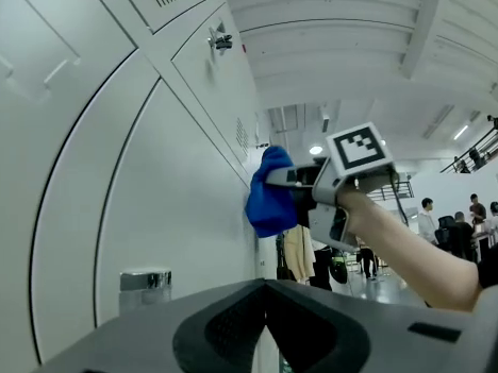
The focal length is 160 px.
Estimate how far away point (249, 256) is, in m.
0.291
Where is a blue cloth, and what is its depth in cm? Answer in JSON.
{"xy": [270, 209], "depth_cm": 24.6}
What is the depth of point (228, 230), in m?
0.216
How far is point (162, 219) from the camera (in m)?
0.106
